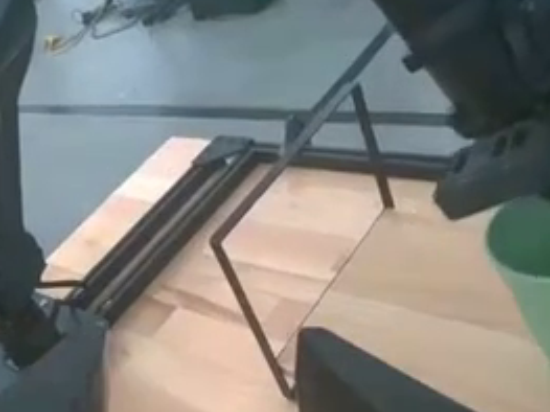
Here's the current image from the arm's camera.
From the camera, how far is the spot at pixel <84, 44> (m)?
4.45
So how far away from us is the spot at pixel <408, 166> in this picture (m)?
0.77
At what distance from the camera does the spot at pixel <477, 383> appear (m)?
0.49
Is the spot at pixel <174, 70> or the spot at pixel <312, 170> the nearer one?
spot at pixel <312, 170>
